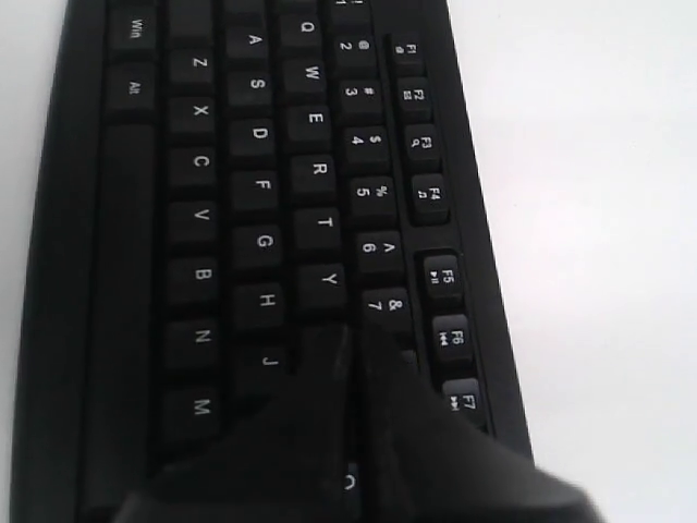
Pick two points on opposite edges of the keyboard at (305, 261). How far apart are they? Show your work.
Physical size: about 14.5 cm
Edge pixels: (29, 261), (493, 261)
Apparent size = 493 - 29 = 464 px
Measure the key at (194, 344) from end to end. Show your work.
Physical size: about 1.5 cm
Edge pixels: (163, 344), (219, 344)
Apparent size = 219 - 163 = 56 px
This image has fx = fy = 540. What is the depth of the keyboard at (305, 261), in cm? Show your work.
Depth = focal length * physical size / apparent size = 540 * 14.5 / 464 = 16.9 cm
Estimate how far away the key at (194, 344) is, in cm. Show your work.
Depth = focal length * physical size / apparent size = 540 * 1.5 / 56 = 14.5 cm
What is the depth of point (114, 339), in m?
0.15
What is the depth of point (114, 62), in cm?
18.6
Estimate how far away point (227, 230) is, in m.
0.17
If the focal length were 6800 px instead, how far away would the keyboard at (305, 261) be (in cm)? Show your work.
Depth = focal length * physical size / apparent size = 6800 * 14.5 / 464 = 212.5 cm
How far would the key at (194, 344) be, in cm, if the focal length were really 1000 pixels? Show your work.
Depth = focal length * physical size / apparent size = 1000 * 1.5 / 56 = 26.8 cm
